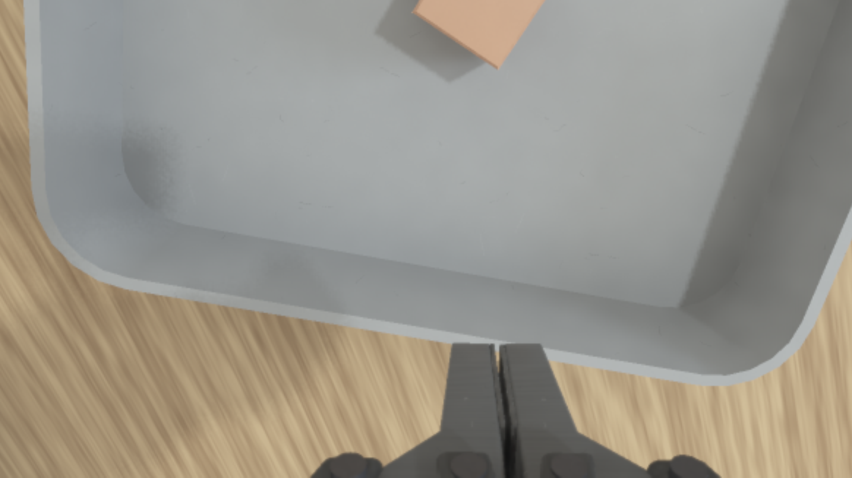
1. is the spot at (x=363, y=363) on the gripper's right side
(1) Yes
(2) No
2
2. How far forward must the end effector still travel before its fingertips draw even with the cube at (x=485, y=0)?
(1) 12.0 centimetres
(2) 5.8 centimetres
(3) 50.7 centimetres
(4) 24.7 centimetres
1
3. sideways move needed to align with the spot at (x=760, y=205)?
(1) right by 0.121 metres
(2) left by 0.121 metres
1
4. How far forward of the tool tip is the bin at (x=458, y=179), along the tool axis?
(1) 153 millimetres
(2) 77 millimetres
1
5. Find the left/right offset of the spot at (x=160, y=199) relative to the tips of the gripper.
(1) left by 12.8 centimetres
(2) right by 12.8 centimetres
1
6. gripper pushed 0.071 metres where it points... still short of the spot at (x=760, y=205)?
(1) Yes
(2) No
1
